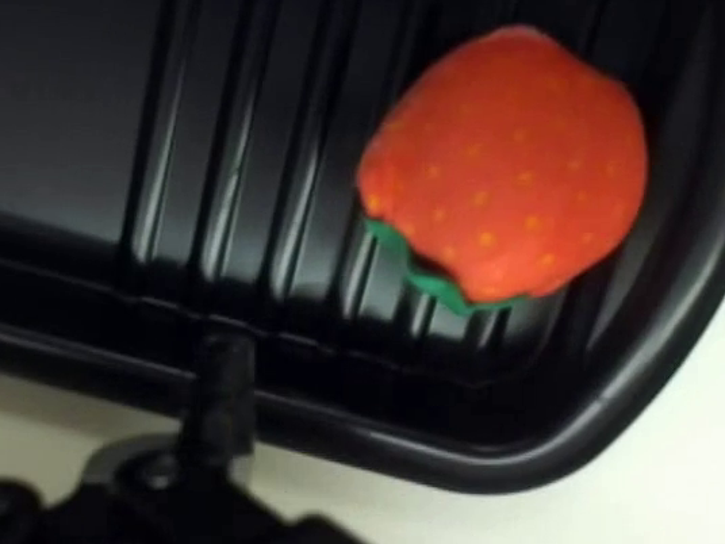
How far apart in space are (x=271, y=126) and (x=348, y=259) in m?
0.037

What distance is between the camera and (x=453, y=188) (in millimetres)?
180

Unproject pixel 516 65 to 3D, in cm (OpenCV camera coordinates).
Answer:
(2.8, -3.8, 18.4)

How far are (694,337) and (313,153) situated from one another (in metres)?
0.093

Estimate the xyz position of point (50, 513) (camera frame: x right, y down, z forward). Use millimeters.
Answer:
(-36, 28, 113)

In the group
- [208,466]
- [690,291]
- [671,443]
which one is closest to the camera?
[208,466]

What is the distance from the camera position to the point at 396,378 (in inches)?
9.47

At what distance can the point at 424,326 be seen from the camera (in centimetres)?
24.2

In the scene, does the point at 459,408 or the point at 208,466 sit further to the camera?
the point at 459,408

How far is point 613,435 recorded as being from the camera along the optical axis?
21.7 cm

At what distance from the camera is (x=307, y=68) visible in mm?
225

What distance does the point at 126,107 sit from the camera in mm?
231

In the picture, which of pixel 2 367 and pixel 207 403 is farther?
pixel 2 367

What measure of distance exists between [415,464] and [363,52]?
93 mm

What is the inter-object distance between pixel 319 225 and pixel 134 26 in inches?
2.48

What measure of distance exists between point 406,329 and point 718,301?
0.238 feet

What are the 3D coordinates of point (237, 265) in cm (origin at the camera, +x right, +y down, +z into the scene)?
(-3.1, -0.2, 24.1)

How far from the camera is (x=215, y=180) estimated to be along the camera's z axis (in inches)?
9.25

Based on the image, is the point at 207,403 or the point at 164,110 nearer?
the point at 207,403

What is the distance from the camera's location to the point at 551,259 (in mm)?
186

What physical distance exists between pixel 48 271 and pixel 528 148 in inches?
5.02

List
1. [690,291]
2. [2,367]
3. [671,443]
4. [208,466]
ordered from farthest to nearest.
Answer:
[671,443] > [2,367] > [690,291] > [208,466]

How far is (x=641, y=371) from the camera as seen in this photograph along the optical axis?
0.209 m
